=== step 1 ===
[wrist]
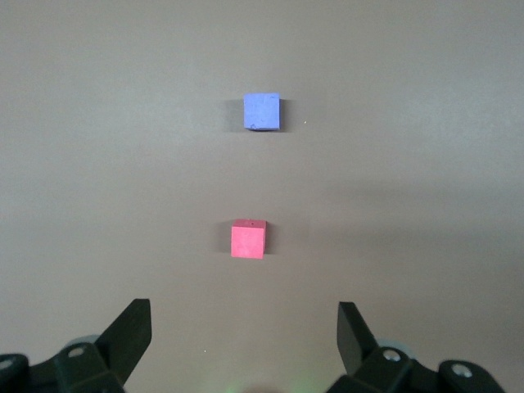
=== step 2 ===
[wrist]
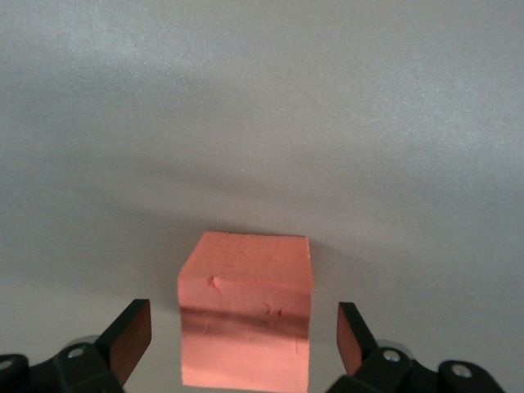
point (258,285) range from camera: 14 cm
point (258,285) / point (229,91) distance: 10 cm
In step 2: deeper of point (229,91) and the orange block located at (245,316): Point (229,91)
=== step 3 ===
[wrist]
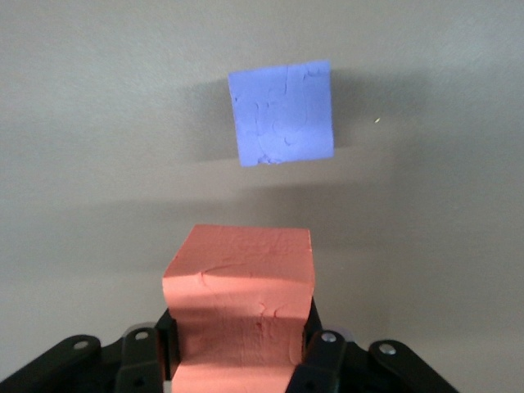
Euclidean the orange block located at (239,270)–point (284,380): 5 cm
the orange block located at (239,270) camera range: 13 cm
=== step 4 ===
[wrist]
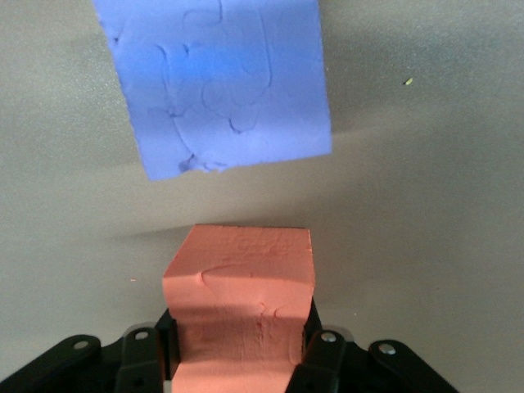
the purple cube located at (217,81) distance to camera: 9 cm
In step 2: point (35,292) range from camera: 21 cm
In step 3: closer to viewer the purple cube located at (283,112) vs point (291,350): Point (291,350)
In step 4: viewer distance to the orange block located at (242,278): 12 cm
